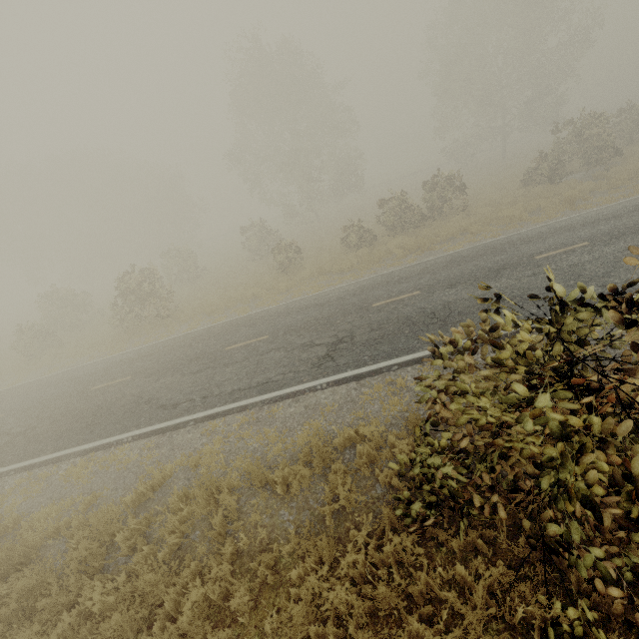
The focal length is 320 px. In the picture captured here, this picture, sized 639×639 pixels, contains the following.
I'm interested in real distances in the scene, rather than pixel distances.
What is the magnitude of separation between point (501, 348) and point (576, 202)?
18.4 metres

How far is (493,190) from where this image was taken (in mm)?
23750

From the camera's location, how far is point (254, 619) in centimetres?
459

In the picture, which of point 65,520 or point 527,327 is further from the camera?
point 65,520

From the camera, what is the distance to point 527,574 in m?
4.12

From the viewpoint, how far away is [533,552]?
4.12m

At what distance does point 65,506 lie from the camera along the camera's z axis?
24.6 ft

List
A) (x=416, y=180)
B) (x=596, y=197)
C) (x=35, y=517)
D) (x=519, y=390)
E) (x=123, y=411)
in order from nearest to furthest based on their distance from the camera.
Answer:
(x=519, y=390)
(x=35, y=517)
(x=123, y=411)
(x=596, y=197)
(x=416, y=180)

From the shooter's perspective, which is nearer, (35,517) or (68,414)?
(35,517)

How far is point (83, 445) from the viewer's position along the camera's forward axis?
9.48 metres

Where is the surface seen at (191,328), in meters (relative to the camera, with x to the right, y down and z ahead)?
(-6.66, 0.49, 16.58)

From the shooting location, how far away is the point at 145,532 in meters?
6.27

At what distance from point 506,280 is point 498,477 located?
26.6 feet

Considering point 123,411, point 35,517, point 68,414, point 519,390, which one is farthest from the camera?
point 68,414

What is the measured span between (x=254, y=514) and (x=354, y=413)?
2920mm

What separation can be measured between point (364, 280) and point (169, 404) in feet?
31.1

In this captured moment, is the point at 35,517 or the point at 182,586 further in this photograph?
the point at 35,517

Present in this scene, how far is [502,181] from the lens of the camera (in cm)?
2566

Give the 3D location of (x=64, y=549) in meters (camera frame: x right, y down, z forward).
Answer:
(-5.20, 4.69, 6.51)

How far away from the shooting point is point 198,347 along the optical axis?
1334 centimetres

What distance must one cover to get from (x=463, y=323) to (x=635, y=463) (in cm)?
205

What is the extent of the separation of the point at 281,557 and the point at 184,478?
10.4 feet
